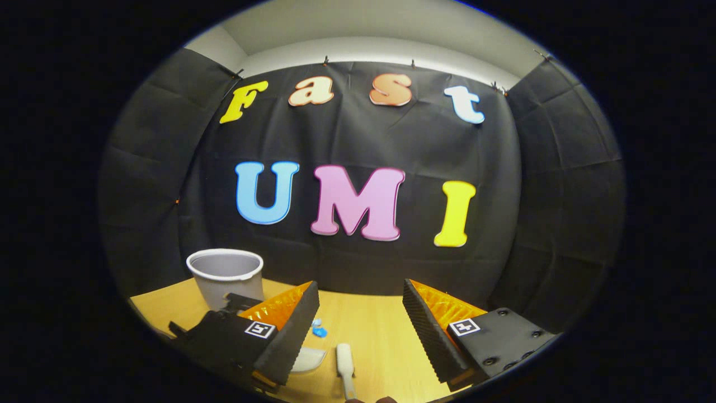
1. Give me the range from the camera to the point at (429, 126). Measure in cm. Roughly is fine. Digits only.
65
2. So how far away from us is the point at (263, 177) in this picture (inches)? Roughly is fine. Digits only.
27
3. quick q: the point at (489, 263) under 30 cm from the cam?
no
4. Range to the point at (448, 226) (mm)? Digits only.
668
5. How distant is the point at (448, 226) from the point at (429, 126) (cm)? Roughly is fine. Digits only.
49
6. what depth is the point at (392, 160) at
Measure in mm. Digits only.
665
